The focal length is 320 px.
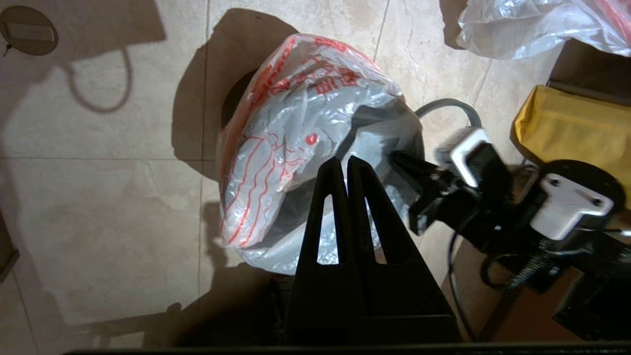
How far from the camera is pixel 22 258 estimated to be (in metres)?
0.56

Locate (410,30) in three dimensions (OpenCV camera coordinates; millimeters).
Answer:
(186, -296, 610)

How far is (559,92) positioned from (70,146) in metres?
1.02

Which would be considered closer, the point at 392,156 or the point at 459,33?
the point at 392,156

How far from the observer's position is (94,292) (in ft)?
2.10

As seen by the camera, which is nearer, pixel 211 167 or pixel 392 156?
pixel 392 156

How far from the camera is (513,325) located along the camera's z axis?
47.06 inches

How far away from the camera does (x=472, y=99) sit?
739mm

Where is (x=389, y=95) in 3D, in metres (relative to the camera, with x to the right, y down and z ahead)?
(0.082, -0.096, 0.347)

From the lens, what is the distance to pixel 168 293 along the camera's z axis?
70.1cm

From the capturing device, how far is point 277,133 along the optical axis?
1.034 feet

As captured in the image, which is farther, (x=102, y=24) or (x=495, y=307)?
(x=495, y=307)

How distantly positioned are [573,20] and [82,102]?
73.9 centimetres

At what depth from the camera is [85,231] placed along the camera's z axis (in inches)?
22.75

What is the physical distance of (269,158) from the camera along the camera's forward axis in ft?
1.05

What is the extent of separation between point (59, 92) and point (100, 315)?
46.2cm

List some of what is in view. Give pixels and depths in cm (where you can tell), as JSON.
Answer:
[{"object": "bin", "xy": [235, 98]}, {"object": "yellow fabric bag", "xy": [571, 133], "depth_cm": 71.7}]

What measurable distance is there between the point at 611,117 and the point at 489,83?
0.24m
